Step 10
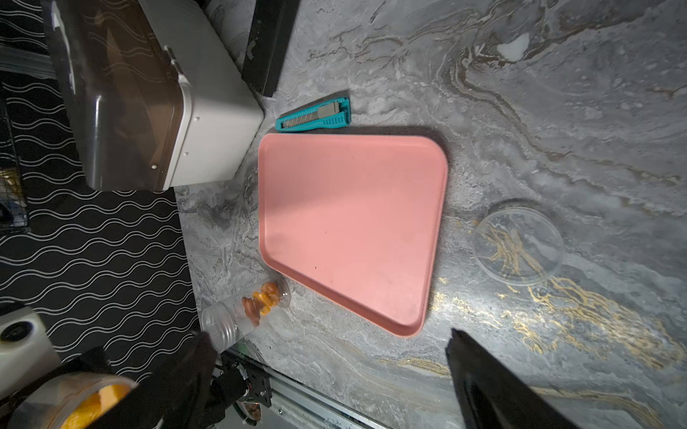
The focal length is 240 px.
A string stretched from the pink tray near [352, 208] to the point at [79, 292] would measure 0.736 meters.
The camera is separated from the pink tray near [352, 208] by 0.321 meters.
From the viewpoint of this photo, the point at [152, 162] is 0.347 meters away.
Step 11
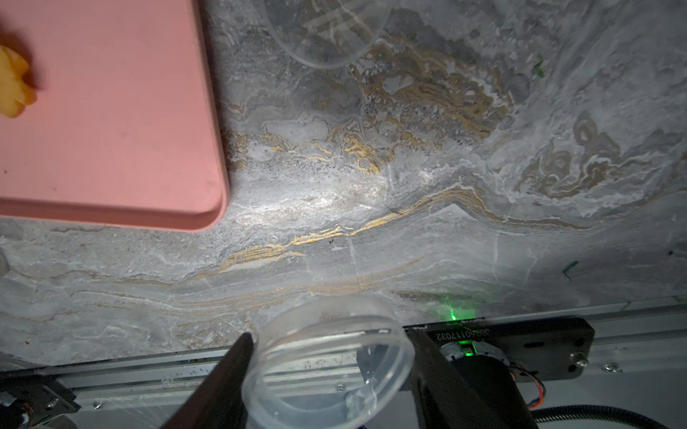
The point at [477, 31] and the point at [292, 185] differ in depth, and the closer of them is the point at [477, 31].
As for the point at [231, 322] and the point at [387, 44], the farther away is the point at [231, 322].
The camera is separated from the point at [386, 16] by 0.121 meters.
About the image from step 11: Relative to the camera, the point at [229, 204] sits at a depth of 0.179 meters.
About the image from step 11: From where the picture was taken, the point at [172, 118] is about 0.150 meters away.
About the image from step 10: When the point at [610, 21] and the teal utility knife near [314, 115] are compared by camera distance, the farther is the teal utility knife near [314, 115].
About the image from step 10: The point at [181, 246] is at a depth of 0.774 meters.
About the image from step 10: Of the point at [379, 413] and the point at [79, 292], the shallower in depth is the point at [379, 413].
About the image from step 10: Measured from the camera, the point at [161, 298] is 0.720 meters away.
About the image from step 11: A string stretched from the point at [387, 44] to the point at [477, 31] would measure 0.045 meters.
